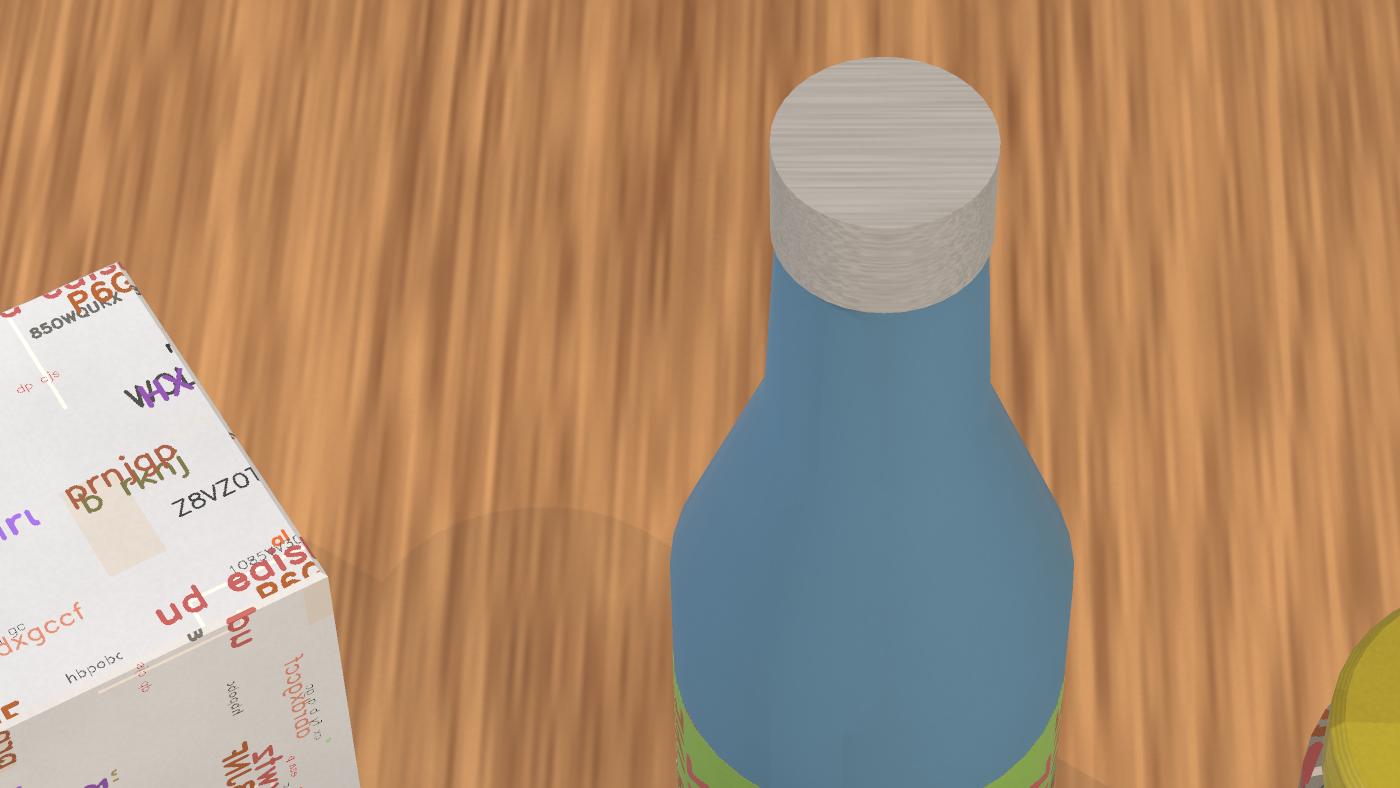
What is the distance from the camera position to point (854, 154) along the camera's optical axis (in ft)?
1.674

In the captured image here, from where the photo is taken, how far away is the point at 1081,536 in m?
0.758

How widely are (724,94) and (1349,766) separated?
0.974 ft

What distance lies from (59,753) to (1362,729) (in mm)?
189

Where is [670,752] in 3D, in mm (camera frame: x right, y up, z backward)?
(-5, -66, -728)

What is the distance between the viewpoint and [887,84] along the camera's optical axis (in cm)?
51.8

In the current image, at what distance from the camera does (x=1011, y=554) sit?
0.561 meters

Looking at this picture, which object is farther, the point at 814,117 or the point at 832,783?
the point at 832,783

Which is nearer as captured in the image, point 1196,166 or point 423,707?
point 423,707

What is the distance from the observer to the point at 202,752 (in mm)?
574

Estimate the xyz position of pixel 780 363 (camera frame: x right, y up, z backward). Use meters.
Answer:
(0.011, 0.004, -0.537)

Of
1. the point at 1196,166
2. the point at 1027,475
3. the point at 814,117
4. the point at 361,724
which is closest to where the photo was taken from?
the point at 814,117

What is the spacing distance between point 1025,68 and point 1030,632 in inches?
11.23

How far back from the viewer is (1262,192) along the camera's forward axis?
81.2 cm

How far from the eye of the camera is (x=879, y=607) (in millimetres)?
554

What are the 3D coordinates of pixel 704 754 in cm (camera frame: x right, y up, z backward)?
(0.1, -5.5, -59.6)

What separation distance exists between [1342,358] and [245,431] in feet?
0.716

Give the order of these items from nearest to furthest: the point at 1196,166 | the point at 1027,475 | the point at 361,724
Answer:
the point at 1027,475
the point at 361,724
the point at 1196,166

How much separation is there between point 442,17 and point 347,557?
14.4 cm

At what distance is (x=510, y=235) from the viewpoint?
0.808 m

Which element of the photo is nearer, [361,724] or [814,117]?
[814,117]

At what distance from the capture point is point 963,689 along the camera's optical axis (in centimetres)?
56.5

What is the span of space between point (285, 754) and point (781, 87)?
0.932 ft
